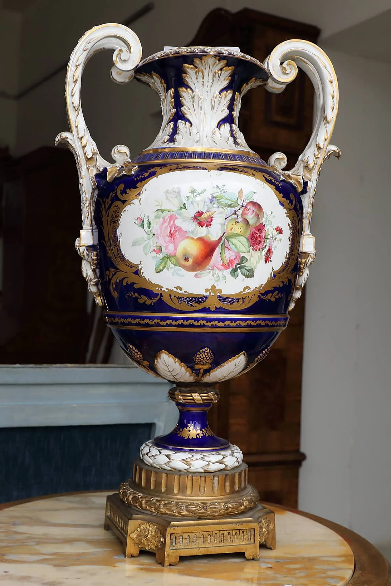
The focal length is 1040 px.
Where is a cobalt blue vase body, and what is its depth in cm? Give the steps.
Location: (197, 217)
Opposite edges: (190, 449), (204, 48)
Span in pixels = √((204 − 190)² + (449 − 48)²) = 401 px
Real span ≈ 47.5 cm
Distance from the camera = focal length × real span ÷ span in pixels = 1040 × 47.5 ÷ 401 = 123.2 cm
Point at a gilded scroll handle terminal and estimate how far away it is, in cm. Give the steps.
Location: (318, 140)
Opposite edges: (294, 304), (306, 41)
Span in pixels = √((306 − 294)² + (304 − 41)²) = 263 px
Real span ≈ 32.6 cm
Distance from the camera = focal length × real span ÷ span in pixels = 1040 × 32.6 ÷ 263 = 128.9 cm
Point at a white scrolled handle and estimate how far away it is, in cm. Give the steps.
Location: (83, 136)
Opposite edges: (97, 302), (104, 26)
Span in pixels = √((104 − 97)² + (302 − 26)²) = 276 px
Real span ≈ 33.5 cm
Distance from the camera = focal length × real span ÷ span in pixels = 1040 × 33.5 ÷ 276 = 126.2 cm
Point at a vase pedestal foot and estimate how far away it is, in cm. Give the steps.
Location: (188, 513)
Opposite edges: (107, 508), (273, 519)
Span in pixels = √((273 − 107)² + (519 − 508)²) = 166 px
Real span ≈ 19.5 cm
Distance from the camera = focal length × real span ÷ span in pixels = 1040 × 19.5 ÷ 166 = 122.2 cm
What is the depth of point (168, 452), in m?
1.253
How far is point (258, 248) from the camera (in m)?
1.202
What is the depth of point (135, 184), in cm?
120.2
